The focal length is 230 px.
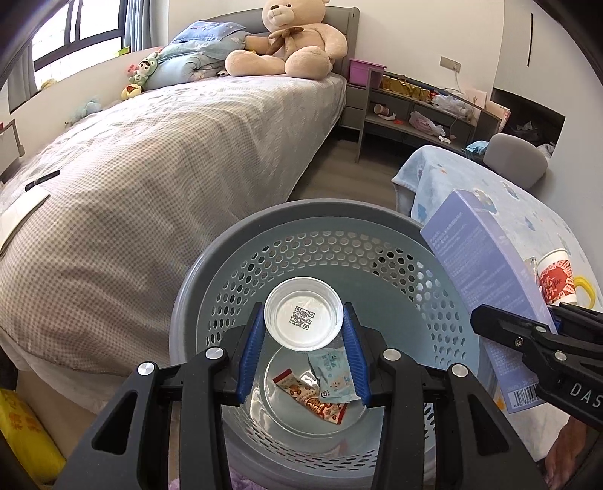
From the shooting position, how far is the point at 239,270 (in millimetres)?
219

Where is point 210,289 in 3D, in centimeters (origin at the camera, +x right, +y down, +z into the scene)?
(-7.7, 2.7, 18.2)

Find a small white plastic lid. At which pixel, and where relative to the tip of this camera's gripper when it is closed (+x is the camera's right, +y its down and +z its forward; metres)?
(303,320), offset (0.001, -0.001, -0.010)

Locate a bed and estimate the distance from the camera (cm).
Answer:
(151,158), 25.7 cm

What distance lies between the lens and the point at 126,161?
230mm

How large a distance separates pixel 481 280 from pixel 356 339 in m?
0.086

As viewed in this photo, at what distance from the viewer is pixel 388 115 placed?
46.22 inches

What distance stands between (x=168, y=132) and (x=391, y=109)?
4.776 feet

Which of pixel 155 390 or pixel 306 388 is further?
pixel 306 388

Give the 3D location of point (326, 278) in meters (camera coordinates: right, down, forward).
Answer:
(0.030, 0.028, 0.300)

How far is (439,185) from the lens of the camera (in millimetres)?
348

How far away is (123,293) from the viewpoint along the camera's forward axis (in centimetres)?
24.7

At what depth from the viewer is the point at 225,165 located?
41.5cm

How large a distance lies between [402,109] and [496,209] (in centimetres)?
127.0

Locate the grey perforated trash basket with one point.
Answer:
(264, 241)

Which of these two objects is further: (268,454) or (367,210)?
(367,210)

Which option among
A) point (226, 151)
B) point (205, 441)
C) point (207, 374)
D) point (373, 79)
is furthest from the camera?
point (373, 79)

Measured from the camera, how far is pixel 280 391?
1.070ft

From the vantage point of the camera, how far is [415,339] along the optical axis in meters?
0.251

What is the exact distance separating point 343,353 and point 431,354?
158 mm
